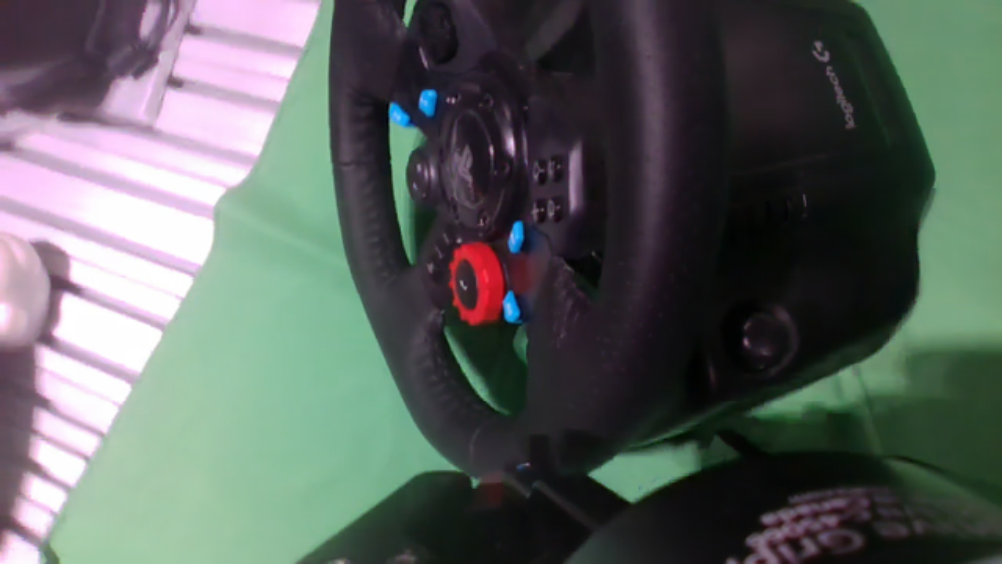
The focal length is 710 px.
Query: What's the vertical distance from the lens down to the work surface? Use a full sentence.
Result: The lens's height over the work surface is 44.7 centimetres.
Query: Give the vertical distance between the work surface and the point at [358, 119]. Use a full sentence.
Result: Relative to the work surface, the height of the point at [358, 119] is 11.4 centimetres.
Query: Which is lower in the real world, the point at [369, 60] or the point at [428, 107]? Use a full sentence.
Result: The one that's lower is the point at [369, 60].
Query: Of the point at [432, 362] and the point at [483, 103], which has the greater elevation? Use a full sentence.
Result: The one that's higher is the point at [483, 103].
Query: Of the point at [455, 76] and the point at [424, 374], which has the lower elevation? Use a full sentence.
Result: Of the point at [455, 76] and the point at [424, 374], the point at [424, 374] is lower.
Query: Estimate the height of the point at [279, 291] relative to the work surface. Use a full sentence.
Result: Measured up from the work surface, the point at [279, 291] is at 0.0 centimetres.
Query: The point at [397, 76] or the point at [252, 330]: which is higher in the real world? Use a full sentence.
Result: Of the point at [397, 76] and the point at [252, 330], the point at [397, 76] is higher.
